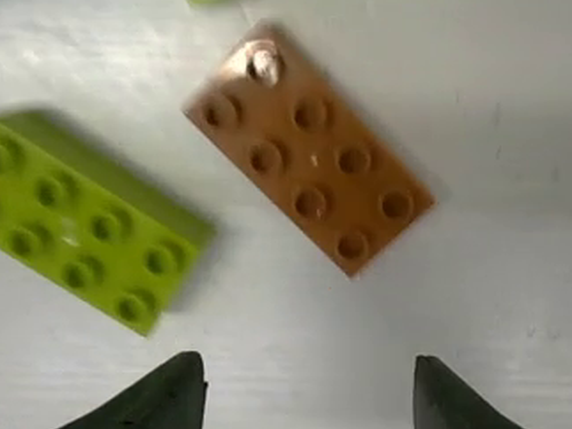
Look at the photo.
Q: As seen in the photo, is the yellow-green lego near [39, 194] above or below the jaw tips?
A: above
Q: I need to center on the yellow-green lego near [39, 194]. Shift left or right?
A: left
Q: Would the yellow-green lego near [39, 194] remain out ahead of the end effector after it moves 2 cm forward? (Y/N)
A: Y
